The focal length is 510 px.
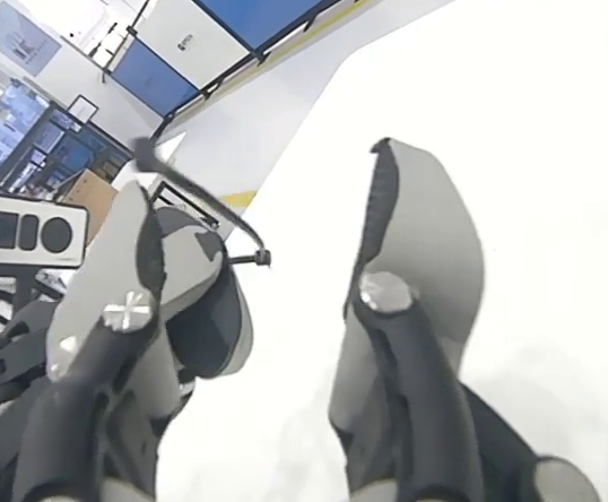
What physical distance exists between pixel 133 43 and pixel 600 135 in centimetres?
498.2

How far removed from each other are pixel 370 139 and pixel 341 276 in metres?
0.159

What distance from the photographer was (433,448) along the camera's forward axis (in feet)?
0.233

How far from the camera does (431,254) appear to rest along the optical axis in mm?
94

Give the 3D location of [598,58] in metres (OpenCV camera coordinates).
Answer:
(0.191, -0.127, 0.315)

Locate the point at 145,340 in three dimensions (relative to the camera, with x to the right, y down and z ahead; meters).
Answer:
(-0.028, 0.015, 0.090)

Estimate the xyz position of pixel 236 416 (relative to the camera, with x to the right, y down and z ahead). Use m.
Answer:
(-0.054, 0.128, 0.420)

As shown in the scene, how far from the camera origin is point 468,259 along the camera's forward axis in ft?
0.312

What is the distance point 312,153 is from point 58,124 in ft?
13.111

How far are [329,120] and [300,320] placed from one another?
0.280 metres

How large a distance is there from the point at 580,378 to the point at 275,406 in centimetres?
22.1

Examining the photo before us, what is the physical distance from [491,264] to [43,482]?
27.2 centimetres

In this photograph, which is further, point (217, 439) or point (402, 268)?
point (217, 439)

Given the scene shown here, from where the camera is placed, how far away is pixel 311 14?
11.361 feet

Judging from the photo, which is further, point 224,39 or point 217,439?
point 224,39

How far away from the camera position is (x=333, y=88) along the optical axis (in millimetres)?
648

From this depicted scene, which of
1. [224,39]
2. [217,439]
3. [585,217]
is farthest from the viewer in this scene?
[224,39]

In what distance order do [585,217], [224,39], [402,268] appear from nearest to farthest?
[402,268]
[585,217]
[224,39]

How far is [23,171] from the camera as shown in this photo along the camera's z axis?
3.858 metres

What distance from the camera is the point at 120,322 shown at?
9.1cm

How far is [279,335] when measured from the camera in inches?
16.95

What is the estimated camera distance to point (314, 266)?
0.447m
